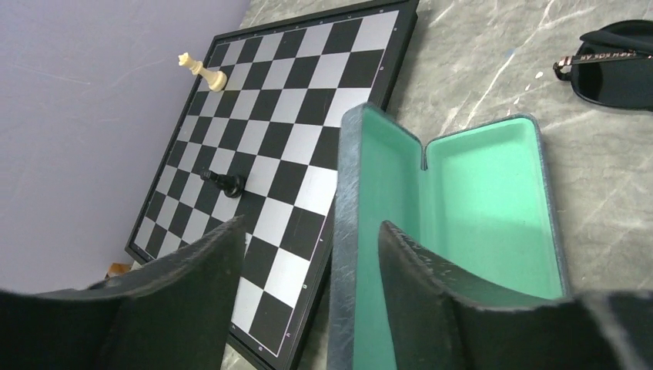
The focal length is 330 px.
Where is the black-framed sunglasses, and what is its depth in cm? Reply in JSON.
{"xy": [617, 65], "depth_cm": 17.4}
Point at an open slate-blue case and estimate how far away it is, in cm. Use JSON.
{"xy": [477, 200], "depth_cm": 19.6}
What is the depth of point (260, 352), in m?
0.248
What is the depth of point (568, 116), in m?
0.193
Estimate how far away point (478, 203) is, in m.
0.196
